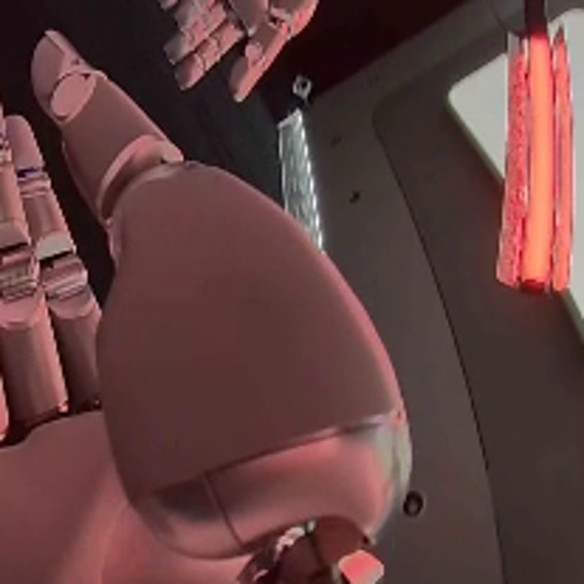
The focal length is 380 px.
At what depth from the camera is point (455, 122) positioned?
227.5cm

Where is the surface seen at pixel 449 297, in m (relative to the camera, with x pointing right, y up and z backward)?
(0.747, -0.044, -1.822)

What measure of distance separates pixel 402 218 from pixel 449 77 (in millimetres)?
983

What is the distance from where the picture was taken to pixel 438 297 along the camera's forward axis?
1.849m

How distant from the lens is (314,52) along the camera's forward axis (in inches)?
116.56

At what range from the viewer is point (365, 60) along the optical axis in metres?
2.976

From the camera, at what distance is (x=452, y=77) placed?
244.8 centimetres

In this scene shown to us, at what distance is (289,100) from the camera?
325.3 cm

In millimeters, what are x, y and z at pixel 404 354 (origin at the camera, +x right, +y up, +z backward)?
(519, -232, -1794)

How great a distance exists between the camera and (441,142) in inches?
89.20

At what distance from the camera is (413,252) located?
2029mm

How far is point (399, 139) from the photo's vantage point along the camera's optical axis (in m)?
2.457

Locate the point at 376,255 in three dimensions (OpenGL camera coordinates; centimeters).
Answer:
(46.1, 14.4, -212.7)
